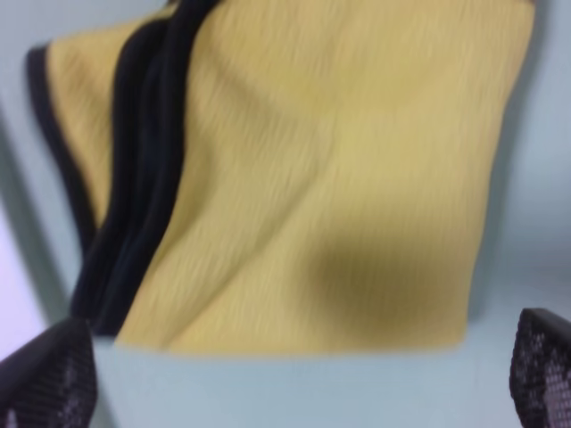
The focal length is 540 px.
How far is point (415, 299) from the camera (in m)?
0.205
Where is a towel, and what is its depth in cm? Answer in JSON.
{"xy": [313, 179], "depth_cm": 19.9}
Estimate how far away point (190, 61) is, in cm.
20.0
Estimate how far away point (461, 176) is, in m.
0.193
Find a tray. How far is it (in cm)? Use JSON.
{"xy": [294, 393], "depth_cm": 24.7}
